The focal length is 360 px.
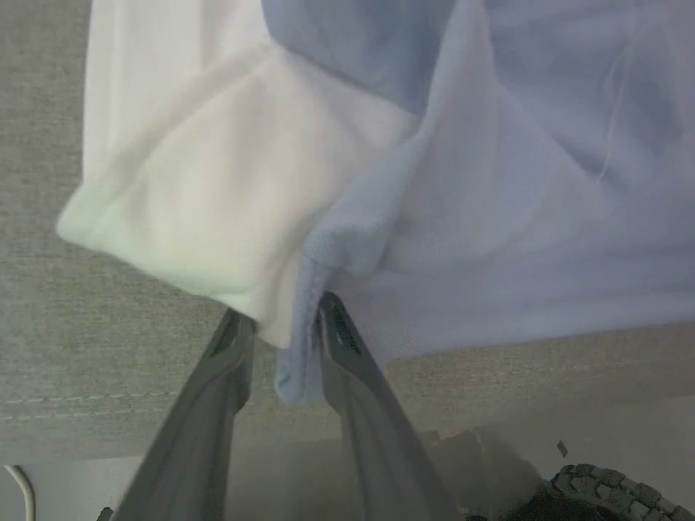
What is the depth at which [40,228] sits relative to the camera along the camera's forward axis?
0.095 m

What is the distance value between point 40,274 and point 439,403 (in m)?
0.152

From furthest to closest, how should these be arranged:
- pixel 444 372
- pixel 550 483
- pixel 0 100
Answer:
pixel 550 483 > pixel 444 372 > pixel 0 100

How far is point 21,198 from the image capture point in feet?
0.305

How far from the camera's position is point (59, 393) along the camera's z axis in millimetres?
98

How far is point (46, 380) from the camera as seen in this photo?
97 mm

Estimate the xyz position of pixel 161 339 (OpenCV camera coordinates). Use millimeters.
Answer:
(-60, 26, 109)

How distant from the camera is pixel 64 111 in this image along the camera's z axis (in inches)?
3.77

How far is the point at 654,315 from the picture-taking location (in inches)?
6.81

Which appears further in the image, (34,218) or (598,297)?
(598,297)

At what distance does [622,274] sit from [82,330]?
0.208 metres

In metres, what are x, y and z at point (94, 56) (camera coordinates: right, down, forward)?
(-0.077, -0.063, 0.097)

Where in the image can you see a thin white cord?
(27, 488)

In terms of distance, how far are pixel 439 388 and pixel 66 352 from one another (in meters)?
0.136

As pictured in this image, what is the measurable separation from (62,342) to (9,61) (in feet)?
0.289

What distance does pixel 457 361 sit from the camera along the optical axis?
0.511 ft

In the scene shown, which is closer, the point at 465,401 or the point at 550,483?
the point at 465,401

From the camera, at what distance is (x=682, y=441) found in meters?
0.668
